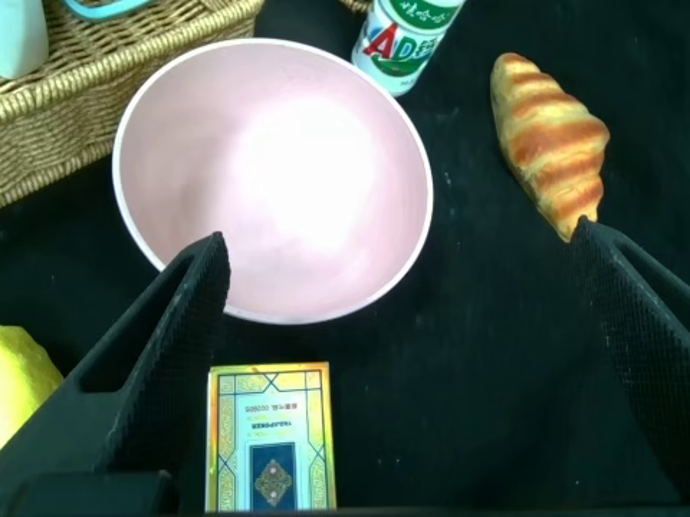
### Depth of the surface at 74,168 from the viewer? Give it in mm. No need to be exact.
258 mm

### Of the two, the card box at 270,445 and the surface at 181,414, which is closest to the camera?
the surface at 181,414

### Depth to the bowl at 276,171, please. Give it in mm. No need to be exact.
281 mm

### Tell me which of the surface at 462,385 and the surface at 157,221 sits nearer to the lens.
the surface at 157,221

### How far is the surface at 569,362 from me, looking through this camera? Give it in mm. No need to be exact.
303 mm

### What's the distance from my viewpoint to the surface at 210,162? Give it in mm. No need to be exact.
266 mm

